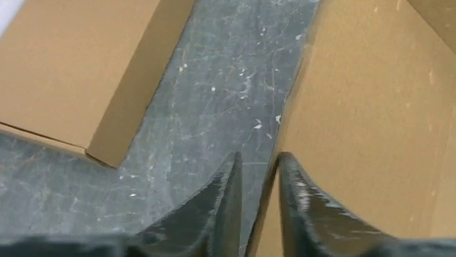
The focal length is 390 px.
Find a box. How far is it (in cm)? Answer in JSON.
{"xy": [69, 81], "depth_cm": 42.2}
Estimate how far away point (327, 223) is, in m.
0.081
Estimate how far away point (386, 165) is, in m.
0.242
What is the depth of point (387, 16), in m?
0.237
